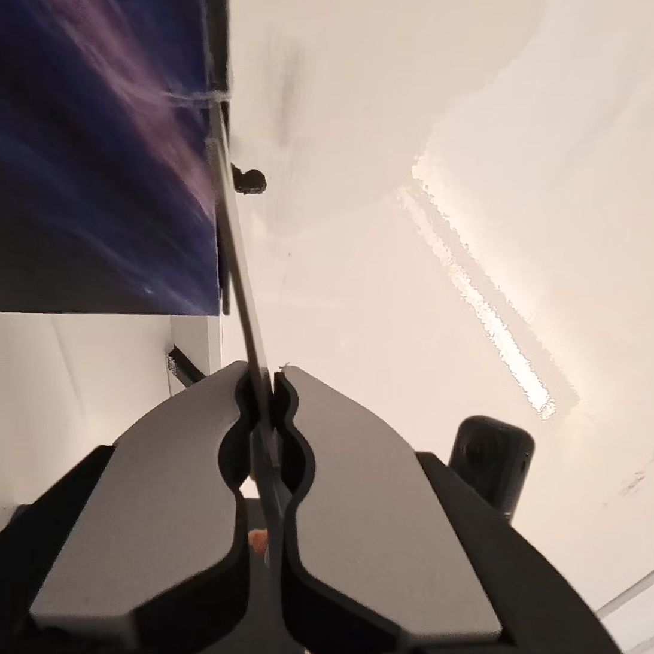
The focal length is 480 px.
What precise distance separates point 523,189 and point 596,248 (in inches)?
5.38

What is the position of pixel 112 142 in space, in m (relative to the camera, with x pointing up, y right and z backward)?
(0.031, -0.038, -0.086)

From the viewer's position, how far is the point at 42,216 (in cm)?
10.6

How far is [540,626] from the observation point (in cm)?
6.2

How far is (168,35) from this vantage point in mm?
68

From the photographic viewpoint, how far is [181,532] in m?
0.069

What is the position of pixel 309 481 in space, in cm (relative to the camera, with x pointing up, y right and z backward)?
(-2.8, -0.4, -8.3)

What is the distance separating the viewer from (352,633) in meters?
0.061

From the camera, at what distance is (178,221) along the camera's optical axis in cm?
11.3

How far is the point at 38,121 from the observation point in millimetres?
80

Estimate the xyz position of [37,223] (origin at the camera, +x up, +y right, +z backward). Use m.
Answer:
(0.023, -0.067, -0.109)

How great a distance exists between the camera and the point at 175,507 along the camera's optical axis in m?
0.074

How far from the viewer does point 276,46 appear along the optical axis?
0.462m

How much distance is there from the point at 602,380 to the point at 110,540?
2.785 ft

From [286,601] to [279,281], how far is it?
535 millimetres
